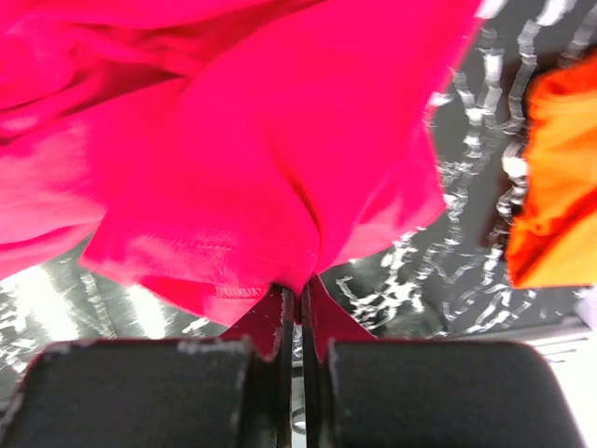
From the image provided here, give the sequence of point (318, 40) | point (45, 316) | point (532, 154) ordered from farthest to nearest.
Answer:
point (45, 316) → point (532, 154) → point (318, 40)

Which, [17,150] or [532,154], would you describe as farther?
[532,154]

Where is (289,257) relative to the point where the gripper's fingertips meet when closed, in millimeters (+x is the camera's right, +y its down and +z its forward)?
(-3, -9, -19)

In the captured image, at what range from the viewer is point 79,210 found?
0.199 metres

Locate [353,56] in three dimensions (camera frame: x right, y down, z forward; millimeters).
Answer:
(24, -80, 170)

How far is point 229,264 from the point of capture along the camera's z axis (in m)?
0.132

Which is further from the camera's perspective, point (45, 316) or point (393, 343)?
point (45, 316)

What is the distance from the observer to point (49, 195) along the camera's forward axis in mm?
187

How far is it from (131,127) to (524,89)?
24.8cm

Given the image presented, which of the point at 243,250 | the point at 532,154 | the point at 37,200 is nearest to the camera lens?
the point at 243,250

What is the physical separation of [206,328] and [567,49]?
34.9 centimetres

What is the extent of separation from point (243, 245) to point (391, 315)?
11.40 inches

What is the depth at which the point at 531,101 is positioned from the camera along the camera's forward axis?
230mm

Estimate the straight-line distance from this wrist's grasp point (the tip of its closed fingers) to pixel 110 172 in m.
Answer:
0.116

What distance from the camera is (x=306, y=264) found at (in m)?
0.131

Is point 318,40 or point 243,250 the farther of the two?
point 318,40

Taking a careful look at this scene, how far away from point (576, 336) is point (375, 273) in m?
0.385

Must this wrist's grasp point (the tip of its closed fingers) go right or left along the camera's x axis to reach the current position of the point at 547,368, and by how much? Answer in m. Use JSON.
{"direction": "right", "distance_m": 0.024}

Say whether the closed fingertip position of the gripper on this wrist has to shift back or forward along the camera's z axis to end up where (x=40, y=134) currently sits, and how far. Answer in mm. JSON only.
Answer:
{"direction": "forward", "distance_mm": 27}

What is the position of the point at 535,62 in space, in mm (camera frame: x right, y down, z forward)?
(151, -107, 233)

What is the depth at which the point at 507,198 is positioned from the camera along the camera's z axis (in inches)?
12.09

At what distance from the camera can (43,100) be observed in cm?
17.3

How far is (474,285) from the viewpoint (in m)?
0.379

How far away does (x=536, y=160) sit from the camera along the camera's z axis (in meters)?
0.266

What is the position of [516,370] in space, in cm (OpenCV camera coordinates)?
(1.9, 1.3, 3.2)

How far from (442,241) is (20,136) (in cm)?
30.8

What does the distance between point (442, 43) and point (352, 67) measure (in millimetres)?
51
